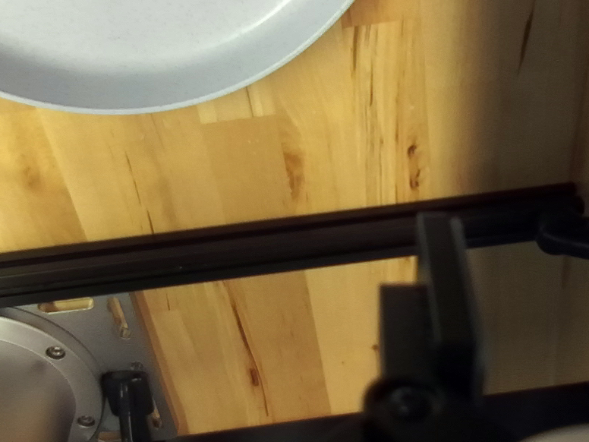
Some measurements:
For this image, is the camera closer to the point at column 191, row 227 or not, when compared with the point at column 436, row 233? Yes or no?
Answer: no
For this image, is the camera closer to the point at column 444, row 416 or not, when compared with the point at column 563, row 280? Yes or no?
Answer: yes
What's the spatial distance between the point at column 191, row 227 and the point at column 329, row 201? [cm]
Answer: ~7.1 cm
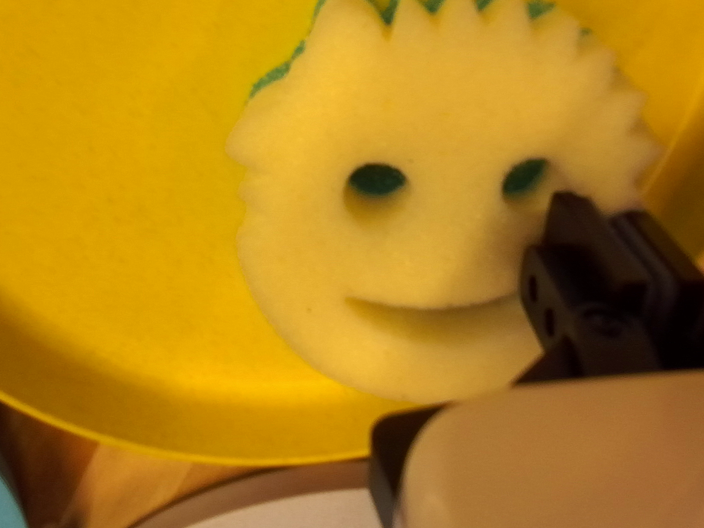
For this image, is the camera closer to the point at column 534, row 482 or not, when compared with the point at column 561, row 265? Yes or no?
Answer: yes
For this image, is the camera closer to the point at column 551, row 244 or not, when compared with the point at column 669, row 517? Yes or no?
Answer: no
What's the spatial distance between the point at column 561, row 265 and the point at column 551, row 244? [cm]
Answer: ~1.1 cm
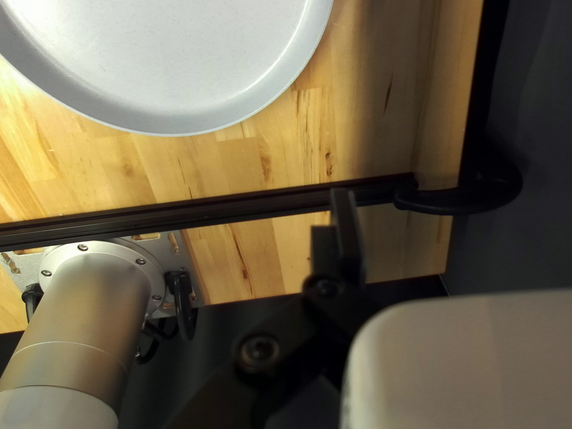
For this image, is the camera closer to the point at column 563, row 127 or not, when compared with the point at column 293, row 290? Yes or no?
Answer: yes
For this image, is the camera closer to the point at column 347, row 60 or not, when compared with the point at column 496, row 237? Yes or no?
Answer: yes
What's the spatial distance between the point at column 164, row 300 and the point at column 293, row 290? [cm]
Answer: ~14.7 cm
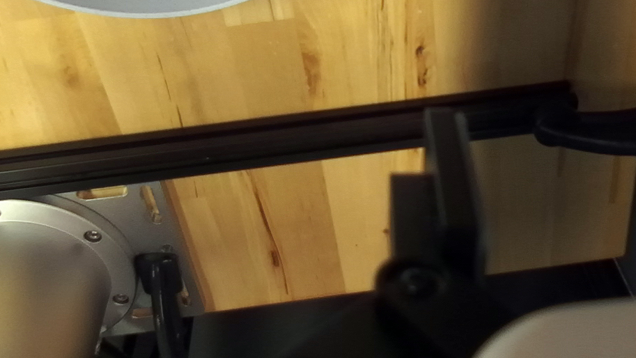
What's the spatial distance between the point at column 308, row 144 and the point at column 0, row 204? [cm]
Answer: ~18.2 cm
